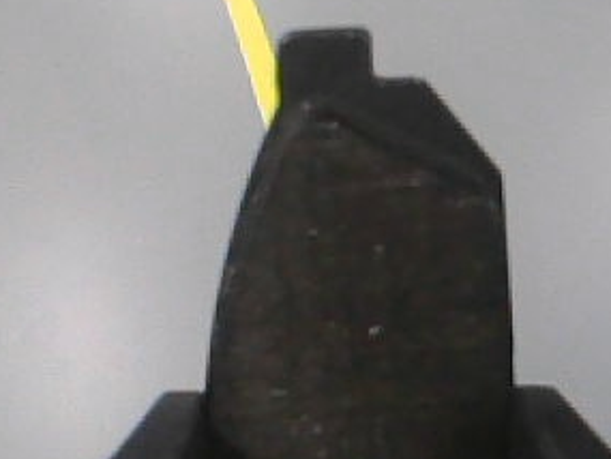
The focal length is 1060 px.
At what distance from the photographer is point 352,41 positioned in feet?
0.512

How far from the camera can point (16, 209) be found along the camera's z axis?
170.7cm

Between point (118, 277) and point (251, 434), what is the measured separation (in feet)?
4.750

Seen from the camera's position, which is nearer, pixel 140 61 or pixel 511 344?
pixel 511 344

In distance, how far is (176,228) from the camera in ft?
5.294

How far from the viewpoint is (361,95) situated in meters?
0.134

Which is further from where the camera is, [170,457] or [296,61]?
[296,61]

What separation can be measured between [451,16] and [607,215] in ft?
1.970

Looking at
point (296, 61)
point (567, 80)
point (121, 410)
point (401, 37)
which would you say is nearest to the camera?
point (296, 61)

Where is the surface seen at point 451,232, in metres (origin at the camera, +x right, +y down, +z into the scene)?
(0.018, 0.000, 0.129)

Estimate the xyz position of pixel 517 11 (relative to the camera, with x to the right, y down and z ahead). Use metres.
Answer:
(0.391, -0.401, 1.921)

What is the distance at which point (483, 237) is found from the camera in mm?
129

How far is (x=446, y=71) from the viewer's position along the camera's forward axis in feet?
5.955

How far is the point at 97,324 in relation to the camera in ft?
4.905

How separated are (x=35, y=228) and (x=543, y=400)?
1596 mm

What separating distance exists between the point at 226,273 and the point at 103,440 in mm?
1245

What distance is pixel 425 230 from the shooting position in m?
0.129

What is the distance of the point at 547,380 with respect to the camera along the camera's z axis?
51.68 inches

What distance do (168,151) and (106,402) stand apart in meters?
0.507

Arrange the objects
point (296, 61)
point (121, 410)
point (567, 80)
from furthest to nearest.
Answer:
point (567, 80) > point (121, 410) > point (296, 61)

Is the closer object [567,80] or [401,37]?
[567,80]

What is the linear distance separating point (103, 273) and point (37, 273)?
103mm

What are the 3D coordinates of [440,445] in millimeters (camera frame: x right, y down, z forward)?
(17, 27, 132)
